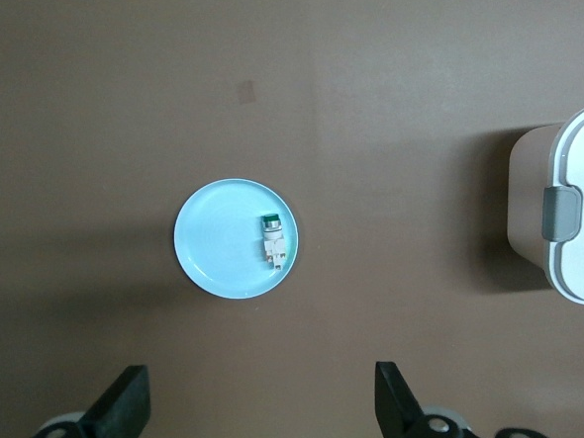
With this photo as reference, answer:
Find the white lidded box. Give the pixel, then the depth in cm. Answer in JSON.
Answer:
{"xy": [574, 164], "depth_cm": 43.2}

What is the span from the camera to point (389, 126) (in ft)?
1.85

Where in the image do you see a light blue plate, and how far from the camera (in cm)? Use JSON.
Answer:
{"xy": [216, 243], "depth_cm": 58.6}

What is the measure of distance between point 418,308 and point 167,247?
0.41 metres

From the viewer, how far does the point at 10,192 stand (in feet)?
1.85

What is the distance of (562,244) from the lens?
448mm

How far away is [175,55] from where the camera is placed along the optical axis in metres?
0.54

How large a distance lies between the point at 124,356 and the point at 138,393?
0.55m

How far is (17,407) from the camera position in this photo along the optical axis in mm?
627

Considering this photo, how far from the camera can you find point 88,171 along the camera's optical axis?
0.56 meters

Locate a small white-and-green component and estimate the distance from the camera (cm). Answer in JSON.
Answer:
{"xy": [272, 241], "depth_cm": 55.6}

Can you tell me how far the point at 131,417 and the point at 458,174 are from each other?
56.1cm

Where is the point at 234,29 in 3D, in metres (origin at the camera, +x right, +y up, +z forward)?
(-0.080, 0.264, 0.535)

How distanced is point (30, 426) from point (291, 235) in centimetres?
55.4

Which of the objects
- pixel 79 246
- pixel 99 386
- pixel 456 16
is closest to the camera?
pixel 456 16

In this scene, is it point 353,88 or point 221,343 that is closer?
point 353,88

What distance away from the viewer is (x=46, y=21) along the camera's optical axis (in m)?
0.53

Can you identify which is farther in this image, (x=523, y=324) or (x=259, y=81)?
(x=523, y=324)

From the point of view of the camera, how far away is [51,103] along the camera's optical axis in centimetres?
54.5

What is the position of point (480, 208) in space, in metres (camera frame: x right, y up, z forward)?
(0.290, 0.017, 0.590)
